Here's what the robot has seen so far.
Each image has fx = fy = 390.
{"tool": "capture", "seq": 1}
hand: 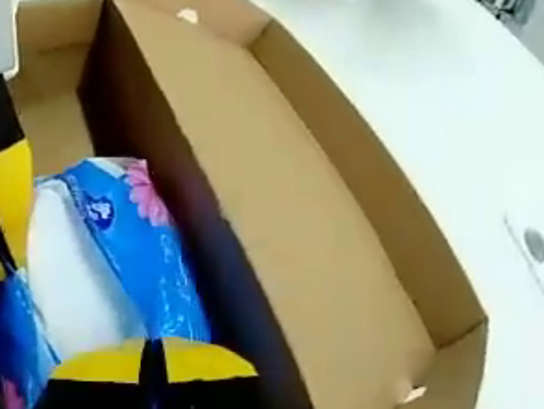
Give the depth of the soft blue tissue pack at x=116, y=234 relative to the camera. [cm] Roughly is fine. 15
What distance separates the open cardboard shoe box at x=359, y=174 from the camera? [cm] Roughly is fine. 27
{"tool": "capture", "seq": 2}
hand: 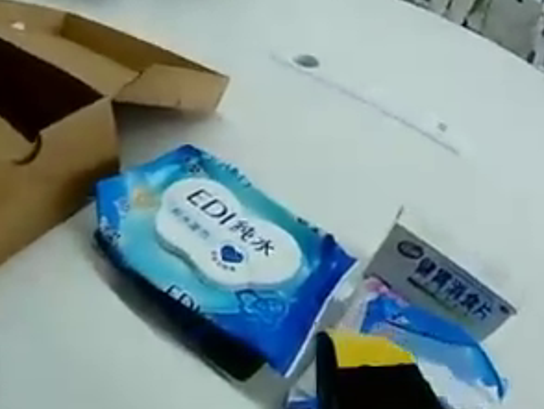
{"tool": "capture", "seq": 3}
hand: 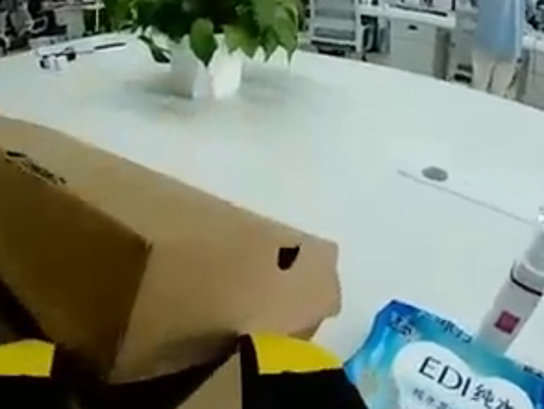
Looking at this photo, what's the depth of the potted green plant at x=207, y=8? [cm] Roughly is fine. 59
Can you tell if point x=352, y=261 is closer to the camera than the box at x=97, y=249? no
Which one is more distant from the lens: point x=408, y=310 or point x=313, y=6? point x=313, y=6
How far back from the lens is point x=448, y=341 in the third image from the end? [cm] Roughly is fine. 22
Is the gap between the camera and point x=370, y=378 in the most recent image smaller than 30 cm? yes
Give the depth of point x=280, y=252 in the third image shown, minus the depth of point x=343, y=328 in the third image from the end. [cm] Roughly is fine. -3
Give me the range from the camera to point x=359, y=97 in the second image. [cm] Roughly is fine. 49
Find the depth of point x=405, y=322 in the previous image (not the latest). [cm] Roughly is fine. 22
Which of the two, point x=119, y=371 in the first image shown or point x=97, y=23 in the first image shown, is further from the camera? point x=97, y=23 in the first image shown
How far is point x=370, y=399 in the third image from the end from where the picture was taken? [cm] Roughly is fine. 14
